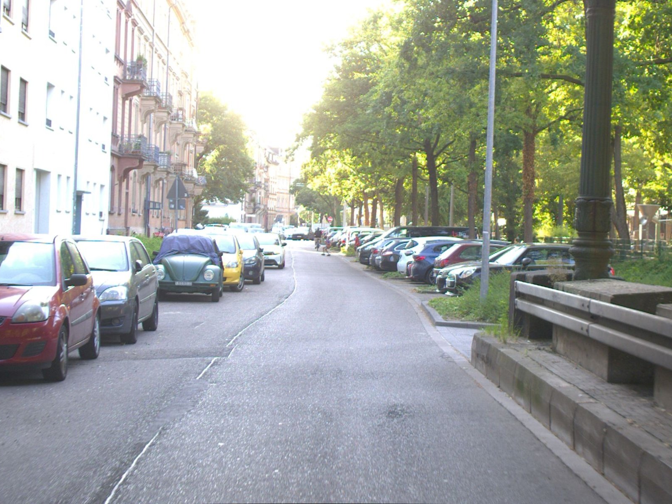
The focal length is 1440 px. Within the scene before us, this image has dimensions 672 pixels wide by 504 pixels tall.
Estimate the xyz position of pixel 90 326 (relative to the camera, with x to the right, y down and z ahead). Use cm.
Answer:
(-261, 79, 1526)

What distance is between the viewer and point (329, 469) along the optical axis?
9362 mm

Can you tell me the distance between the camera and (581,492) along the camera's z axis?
8593 mm

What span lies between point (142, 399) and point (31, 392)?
1.19 meters

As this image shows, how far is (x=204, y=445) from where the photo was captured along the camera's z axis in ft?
34.2

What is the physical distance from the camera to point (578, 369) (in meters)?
12.6

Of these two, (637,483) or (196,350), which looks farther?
(196,350)

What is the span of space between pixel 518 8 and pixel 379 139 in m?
39.9

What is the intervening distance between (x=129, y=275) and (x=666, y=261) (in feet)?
107

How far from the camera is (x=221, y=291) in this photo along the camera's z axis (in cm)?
3095

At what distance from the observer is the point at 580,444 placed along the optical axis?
1013 centimetres

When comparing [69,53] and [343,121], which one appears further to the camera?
[343,121]

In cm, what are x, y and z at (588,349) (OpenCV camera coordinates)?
(218, 83, 1247)

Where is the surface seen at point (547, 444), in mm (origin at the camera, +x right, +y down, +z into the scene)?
(1548, 1401, 10592)

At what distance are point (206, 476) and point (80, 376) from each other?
639cm

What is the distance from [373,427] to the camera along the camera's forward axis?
11.3 meters

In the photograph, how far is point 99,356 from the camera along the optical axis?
16.6 m

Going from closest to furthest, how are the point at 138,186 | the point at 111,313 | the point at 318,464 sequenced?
1. the point at 318,464
2. the point at 111,313
3. the point at 138,186

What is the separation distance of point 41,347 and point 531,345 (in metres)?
5.12

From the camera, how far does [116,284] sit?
750 inches

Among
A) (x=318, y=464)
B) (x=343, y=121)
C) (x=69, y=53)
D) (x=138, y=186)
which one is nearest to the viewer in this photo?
(x=318, y=464)

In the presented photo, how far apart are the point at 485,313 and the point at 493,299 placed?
51 centimetres
